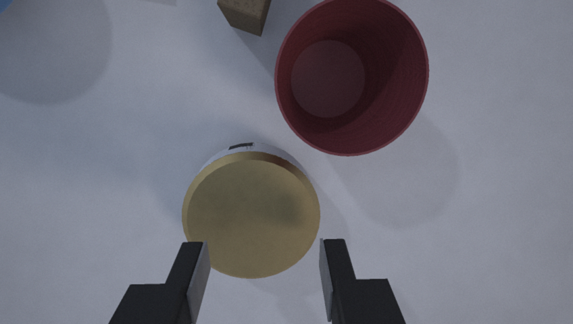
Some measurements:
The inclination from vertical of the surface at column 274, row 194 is 90°.
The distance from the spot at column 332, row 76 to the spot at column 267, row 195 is 9 cm.
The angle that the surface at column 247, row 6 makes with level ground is 0°.
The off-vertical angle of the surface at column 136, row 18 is 90°.
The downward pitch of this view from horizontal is 75°.
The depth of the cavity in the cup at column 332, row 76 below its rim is 6 cm.
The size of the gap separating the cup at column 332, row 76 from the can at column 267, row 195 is 2 cm.
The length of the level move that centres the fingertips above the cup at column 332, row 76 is 10 cm.
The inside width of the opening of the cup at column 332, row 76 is 7 cm.
